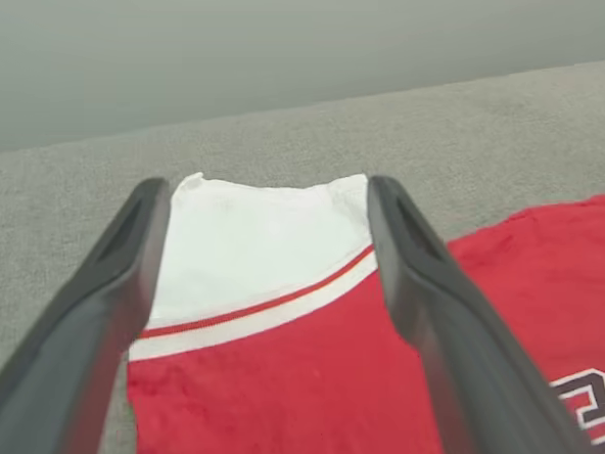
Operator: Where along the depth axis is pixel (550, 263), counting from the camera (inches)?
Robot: 11.9 inches.
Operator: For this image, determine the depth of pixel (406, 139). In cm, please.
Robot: 38.7 centimeters.
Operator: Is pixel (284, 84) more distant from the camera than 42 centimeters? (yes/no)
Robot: Yes.
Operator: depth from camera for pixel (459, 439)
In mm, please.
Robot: 70 millimeters.
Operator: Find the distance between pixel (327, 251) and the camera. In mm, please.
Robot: 286 millimeters.
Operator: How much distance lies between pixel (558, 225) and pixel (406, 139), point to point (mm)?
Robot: 120 millimeters.
